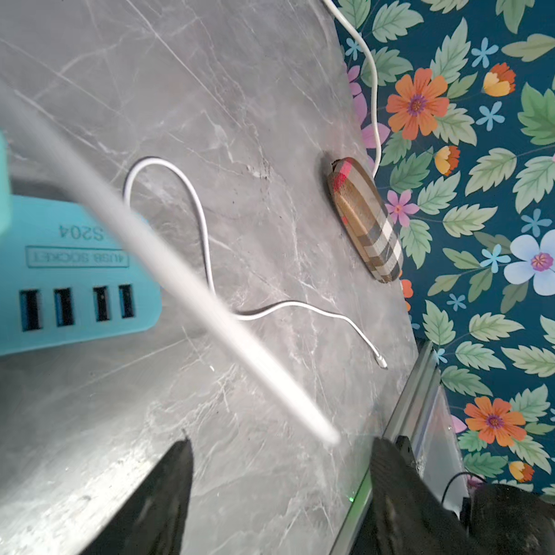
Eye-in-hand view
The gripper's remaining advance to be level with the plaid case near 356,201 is 10.3 inches.
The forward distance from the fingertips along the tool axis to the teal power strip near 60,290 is 1.3 inches.
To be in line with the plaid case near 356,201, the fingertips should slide 2.8 inches right.
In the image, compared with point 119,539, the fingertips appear higher.
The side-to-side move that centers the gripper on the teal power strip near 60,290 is 3.2 inches left.
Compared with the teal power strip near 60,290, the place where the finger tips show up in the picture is lower.
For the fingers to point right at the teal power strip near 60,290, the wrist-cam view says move up.
